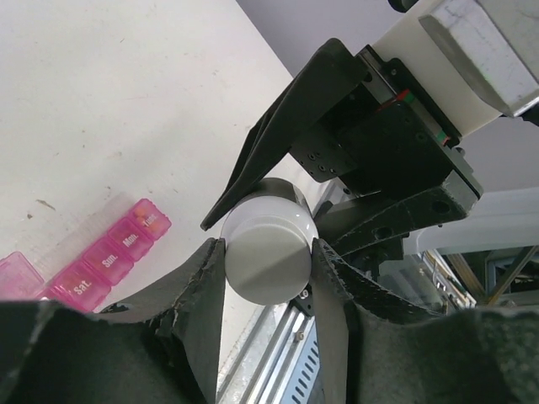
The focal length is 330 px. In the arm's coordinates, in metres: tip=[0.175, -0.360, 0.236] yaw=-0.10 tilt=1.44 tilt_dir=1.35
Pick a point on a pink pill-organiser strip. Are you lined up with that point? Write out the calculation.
Pink pill-organiser strip: at (85, 282)
Where the gripper would land, going straight down: (111, 315)
Offset right in the image ≈ -0.032 m
Offset up in the image ≈ 0.018 m
Image right, in the arm's axes = (cos(yaw), sin(yaw)) = (cos(-0.10), sin(-0.10)) = (0.995, -0.100)
Image up, in the arm's axes = (-sin(yaw), cos(yaw)) = (0.100, 0.995)
Move = offset right × image right + offset up × image up = -0.032 × (0.995, -0.100) + 0.018 × (0.100, 0.995) = (-0.030, 0.021) m
Target = tip + move = (0.175, -0.360) + (-0.030, 0.021) = (0.145, -0.339) m
Distance to move = √((-0.030)² + 0.021²) = 0.037 m
Lined up (within 0.02 m)? 0.037 ≥ 0.02, so no
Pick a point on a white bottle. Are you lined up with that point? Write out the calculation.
White bottle: at (268, 231)
Where the gripper would land, going straight down: (111, 315)
Offset right in the image ≈ -0.008 m, ignoring height (the point only appears right of the landing spot because of the viewpoint)
Offset up in the image ≈ 0.001 m
Image right, in the arm's axes = (cos(yaw), sin(yaw)) = (cos(-0.10), sin(-0.10)) = (0.995, -0.100)
Image up, in the arm's axes = (-sin(yaw), cos(yaw)) = (0.100, 0.995)
Move = offset right × image right + offset up × image up = -0.008 × (0.995, -0.100) + 0.001 × (0.100, 0.995) = (-0.008, 0.002) m
Target = tip + move = (0.175, -0.360) + (-0.008, 0.002) = (0.167, -0.358) m
Distance to move = √((-0.008)² + 0.002²) = 0.008 m
Lined up (within 0.02 m)? 0.008 < 0.02, so yes
